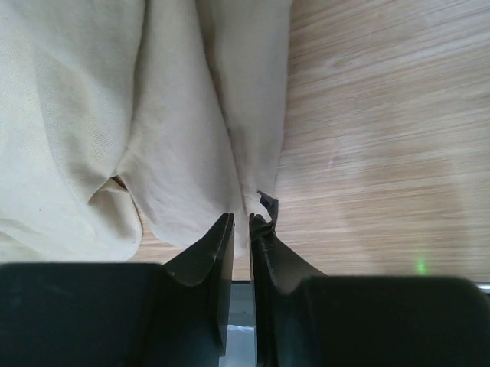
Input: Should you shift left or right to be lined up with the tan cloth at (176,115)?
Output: Left.
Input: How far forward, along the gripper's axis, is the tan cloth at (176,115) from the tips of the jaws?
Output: 2.8 cm.
